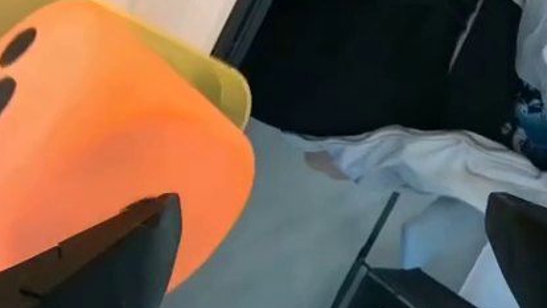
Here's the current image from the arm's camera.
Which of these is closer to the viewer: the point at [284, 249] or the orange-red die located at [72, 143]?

the orange-red die located at [72, 143]

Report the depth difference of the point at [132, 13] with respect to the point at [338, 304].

-185 cm

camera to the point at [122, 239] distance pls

8 cm

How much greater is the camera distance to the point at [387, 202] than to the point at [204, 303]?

41 cm

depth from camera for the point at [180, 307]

150 cm

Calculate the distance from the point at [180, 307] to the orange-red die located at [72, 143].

151 cm

